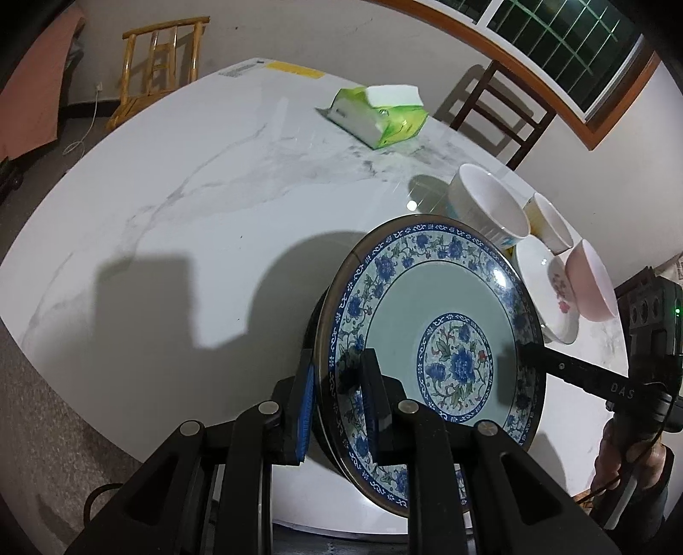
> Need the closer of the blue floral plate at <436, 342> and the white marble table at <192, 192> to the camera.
the blue floral plate
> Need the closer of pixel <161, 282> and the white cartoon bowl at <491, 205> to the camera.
pixel <161, 282>
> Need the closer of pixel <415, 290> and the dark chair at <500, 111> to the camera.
pixel <415, 290>
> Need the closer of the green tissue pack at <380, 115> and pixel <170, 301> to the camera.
pixel <170, 301>
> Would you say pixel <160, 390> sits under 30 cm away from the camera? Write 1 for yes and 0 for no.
1
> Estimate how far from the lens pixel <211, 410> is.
13.8 cm
